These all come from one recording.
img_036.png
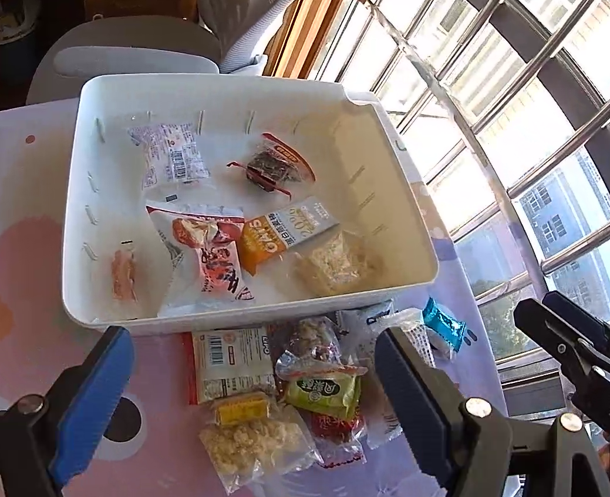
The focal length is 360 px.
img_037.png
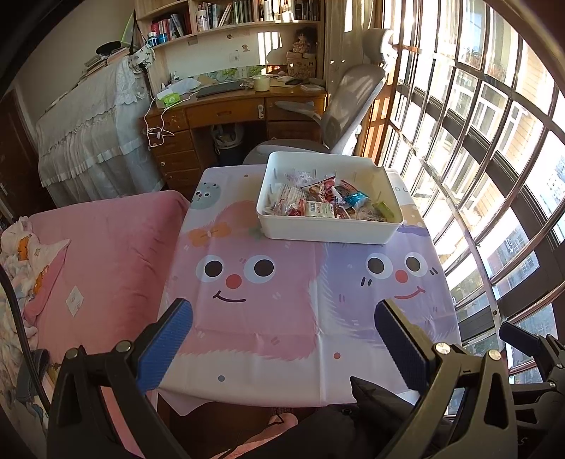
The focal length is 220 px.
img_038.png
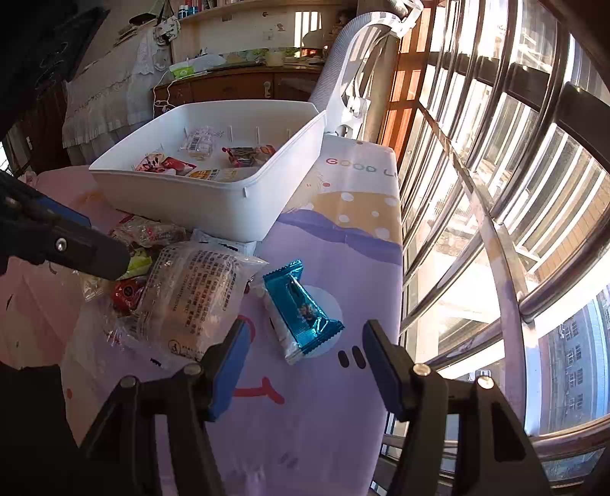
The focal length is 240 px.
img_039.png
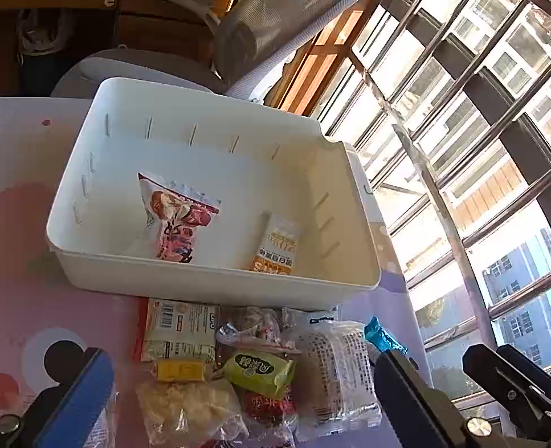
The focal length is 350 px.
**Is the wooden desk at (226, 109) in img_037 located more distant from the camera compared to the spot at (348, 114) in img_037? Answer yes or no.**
Yes

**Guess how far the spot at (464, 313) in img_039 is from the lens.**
Roughly 49.4 cm.

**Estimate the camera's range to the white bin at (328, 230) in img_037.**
It's 44.9 cm away.

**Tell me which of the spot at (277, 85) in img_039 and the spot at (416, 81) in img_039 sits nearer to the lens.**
The spot at (416, 81) in img_039 is closest.

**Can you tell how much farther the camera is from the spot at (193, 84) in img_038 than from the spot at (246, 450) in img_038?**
75.0 cm behind.

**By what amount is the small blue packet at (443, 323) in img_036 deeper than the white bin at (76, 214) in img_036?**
13.5 cm more distance.

